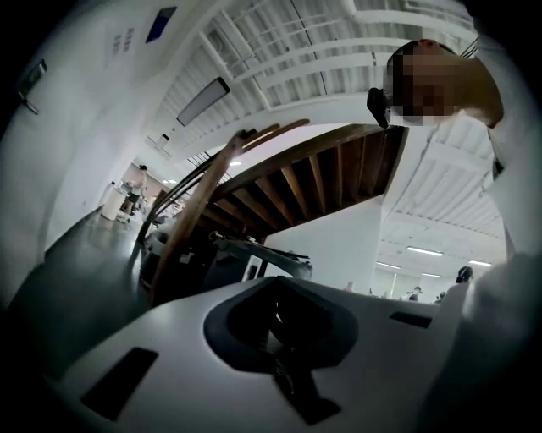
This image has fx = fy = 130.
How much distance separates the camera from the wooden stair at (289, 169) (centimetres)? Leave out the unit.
122.7
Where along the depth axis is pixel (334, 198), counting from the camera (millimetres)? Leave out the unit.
1724
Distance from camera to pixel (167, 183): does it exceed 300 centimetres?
Yes.
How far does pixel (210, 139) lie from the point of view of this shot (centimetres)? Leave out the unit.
211.4
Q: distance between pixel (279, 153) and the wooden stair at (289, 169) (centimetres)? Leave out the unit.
18.4
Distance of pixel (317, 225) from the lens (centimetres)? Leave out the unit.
199.3
